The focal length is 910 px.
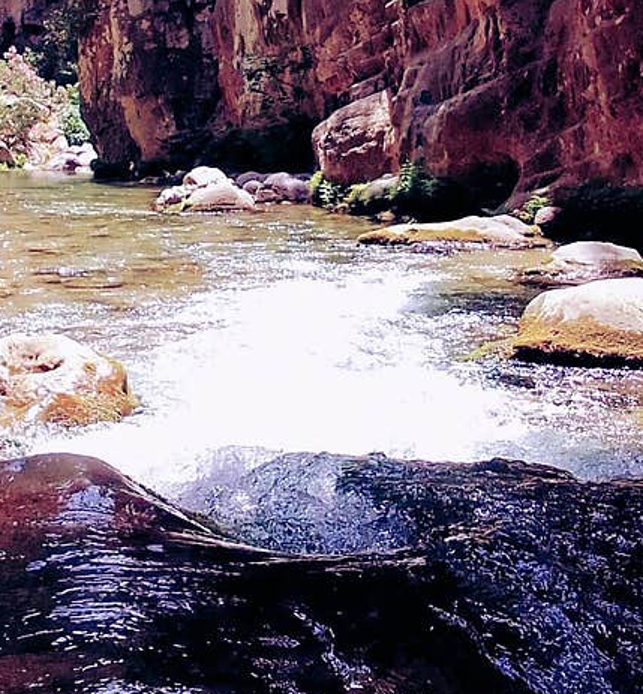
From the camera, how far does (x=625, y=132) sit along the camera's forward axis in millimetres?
14073

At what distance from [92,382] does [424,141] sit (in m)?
12.4

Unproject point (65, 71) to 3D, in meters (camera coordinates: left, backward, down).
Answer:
(15.75, -53.17, -16.91)

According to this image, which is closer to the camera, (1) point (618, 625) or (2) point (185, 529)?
(1) point (618, 625)

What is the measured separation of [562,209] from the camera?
47.1ft

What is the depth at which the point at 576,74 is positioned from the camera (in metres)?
14.9

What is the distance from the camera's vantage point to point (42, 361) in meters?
6.24

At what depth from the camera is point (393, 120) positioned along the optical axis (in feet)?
62.2

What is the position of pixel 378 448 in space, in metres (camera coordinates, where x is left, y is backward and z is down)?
(-0.32, -5.62, 0.58)

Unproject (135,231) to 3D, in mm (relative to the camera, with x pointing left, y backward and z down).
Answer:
(3334, -16021, -2058)

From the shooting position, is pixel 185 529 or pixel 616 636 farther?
pixel 185 529

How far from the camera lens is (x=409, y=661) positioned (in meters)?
2.68

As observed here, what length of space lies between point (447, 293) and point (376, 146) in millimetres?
9896

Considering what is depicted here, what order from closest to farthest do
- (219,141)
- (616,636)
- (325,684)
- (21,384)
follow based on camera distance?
1. (325,684)
2. (616,636)
3. (21,384)
4. (219,141)

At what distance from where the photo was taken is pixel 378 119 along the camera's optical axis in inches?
775

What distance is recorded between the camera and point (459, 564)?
3396mm

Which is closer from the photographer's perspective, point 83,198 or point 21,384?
point 21,384

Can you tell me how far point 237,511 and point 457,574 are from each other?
4.28 feet

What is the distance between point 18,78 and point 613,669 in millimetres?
51559

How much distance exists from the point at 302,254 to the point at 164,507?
386 inches

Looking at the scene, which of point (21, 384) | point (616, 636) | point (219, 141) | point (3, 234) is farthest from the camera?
point (219, 141)

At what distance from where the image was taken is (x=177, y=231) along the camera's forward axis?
635 inches

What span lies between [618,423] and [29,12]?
56205mm
